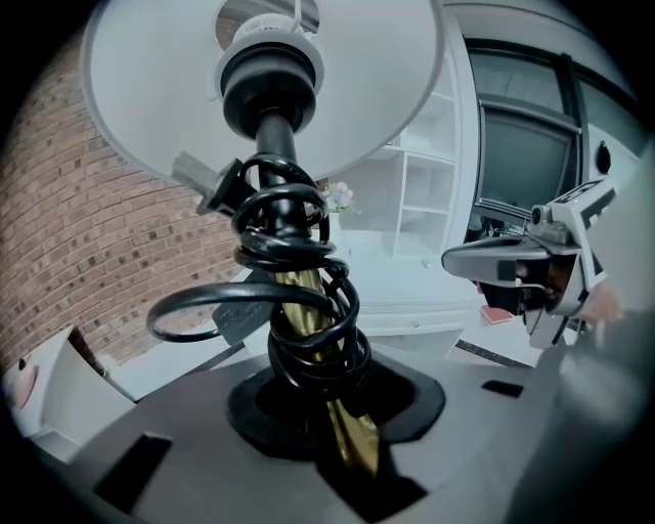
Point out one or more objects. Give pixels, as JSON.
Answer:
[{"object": "lamp", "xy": [278, 154]}]

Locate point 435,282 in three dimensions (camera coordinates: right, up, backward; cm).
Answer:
(42.2, -7.5, -54.8)

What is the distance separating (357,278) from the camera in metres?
0.587

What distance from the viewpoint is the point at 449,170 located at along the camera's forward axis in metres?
0.572

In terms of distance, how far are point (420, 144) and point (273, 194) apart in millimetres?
1048

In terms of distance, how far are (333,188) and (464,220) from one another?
2.607 feet

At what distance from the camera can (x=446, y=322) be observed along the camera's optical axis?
1.607 ft

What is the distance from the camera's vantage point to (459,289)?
0.503 metres

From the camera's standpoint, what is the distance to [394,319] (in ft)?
1.578

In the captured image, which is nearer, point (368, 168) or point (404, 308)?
point (404, 308)

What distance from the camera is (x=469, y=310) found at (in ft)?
1.529

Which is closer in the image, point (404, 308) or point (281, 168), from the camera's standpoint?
point (281, 168)

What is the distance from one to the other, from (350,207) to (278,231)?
0.750 meters

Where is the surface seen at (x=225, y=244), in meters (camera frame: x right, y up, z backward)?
(-0.626, 0.121, -0.822)

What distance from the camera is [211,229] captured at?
0.733 meters

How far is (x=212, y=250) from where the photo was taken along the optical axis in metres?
0.768

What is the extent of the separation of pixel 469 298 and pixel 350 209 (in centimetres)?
65.9

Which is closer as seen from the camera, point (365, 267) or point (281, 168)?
point (281, 168)
